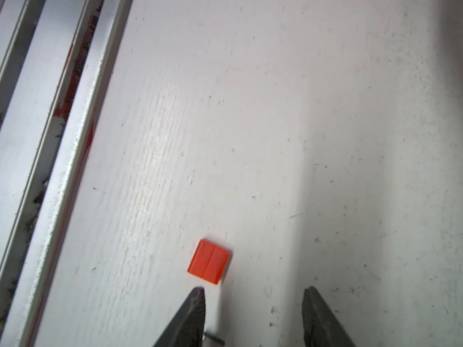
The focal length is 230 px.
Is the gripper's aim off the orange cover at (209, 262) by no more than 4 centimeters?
Yes.
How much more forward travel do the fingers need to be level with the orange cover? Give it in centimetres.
2.2 centimeters.
